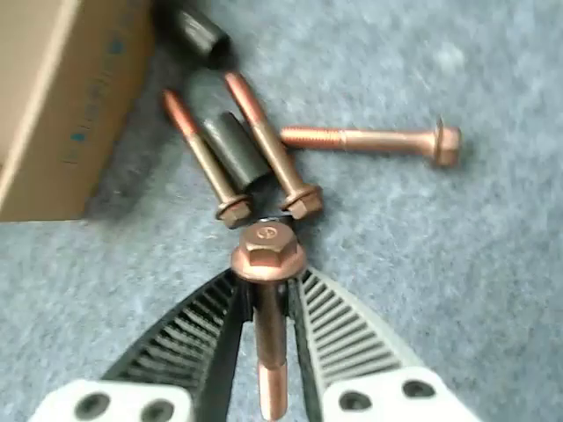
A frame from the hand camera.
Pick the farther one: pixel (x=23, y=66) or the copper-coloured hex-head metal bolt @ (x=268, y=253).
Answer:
pixel (x=23, y=66)
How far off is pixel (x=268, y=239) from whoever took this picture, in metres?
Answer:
0.12 metres
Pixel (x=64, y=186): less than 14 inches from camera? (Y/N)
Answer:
Y
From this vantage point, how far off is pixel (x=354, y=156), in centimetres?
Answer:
18 centimetres
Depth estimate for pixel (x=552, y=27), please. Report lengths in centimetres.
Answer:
16 centimetres
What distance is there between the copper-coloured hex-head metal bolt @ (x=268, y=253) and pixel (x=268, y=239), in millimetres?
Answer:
5 millimetres
